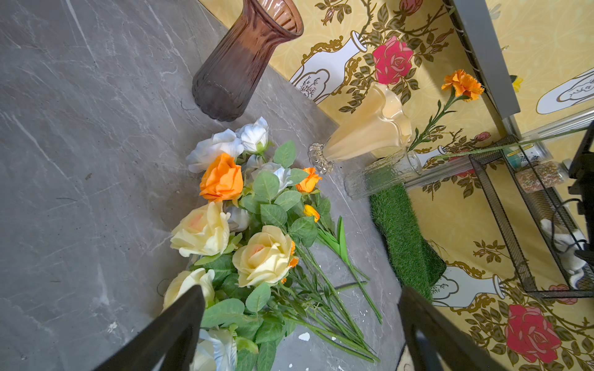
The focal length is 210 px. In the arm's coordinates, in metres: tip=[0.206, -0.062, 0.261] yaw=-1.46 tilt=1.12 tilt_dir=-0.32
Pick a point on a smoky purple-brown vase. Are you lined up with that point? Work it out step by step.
Smoky purple-brown vase: at (269, 23)
Going straight down, the gripper lands at: (169, 297)
Error right in the image ≈ -0.004 m
Error up in the image ≈ 0.291 m
Image right, in the arm's axes = (cos(yaw), sin(yaw)) = (cos(-1.46), sin(-1.46)) = (0.111, -0.994)
Image up, in the arm's axes = (-sin(yaw), cos(yaw)) = (0.994, 0.111)
Move = error right · image right + error up · image up = -0.004 · (0.111, -0.994) + 0.291 · (0.994, 0.111) = (0.289, 0.036) m
New position = tip + move = (0.206, -0.062) + (0.289, 0.036) = (0.495, -0.026) m
Length of the move = √(0.289² + 0.036²) = 0.291 m
Lined up (within 0.02 m)? 0.291 ≥ 0.02, so no
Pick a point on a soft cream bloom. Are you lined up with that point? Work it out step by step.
Soft cream bloom: at (201, 233)
Going straight down, the gripper lands at: (169, 297)
Error right in the image ≈ 0.000 m
Error up in the image ≈ 0.062 m
Image right, in the arm's axes = (cos(yaw), sin(yaw)) = (cos(-1.46), sin(-1.46)) = (0.111, -0.994)
Image up, in the arm's axes = (-sin(yaw), cos(yaw)) = (0.994, 0.111)
Move = error right · image right + error up · image up = 0.000 · (0.111, -0.994) + 0.062 · (0.994, 0.111) = (0.062, 0.007) m
New position = tip + move = (0.206, -0.062) + (0.062, 0.007) = (0.268, -0.055) m
Length of the move = √(0.062² + 0.007²) = 0.062 m
Lined up (within 0.02 m)? 0.062 ≥ 0.02, so no
